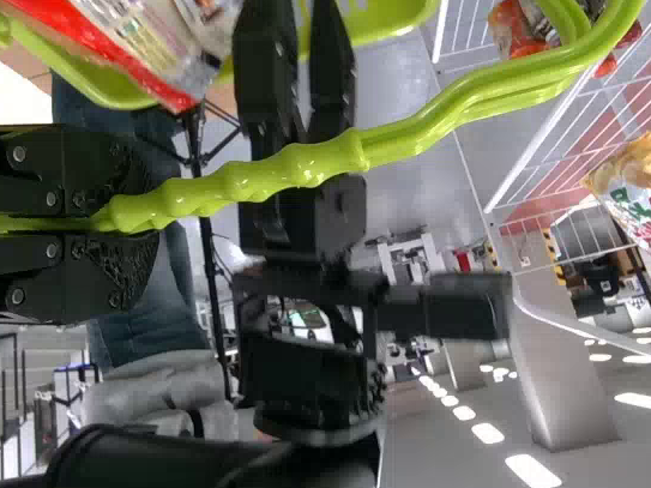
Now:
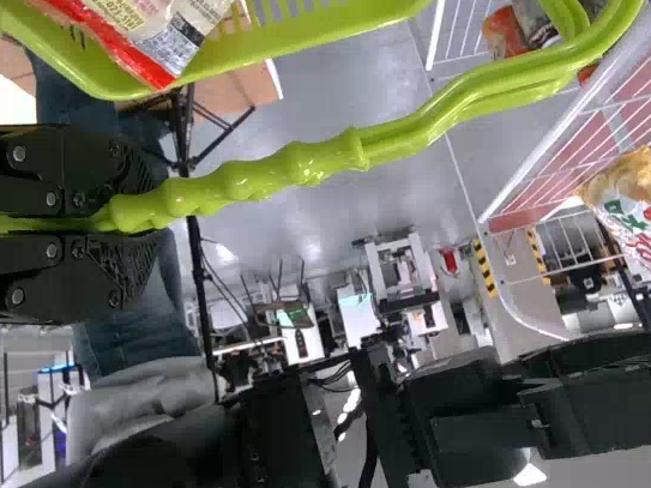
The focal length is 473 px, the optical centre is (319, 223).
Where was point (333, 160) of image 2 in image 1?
moved
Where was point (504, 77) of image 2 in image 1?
moved
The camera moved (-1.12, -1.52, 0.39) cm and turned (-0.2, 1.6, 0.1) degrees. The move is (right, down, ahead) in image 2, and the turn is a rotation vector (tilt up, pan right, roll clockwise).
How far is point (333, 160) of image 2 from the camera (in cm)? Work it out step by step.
Match in image 1: it moved, so can't triangulate
Depth ~ 16.3 cm
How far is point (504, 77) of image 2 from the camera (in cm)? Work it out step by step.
Match in image 1: it moved, so can't triangulate
Depth ~ 16.5 cm
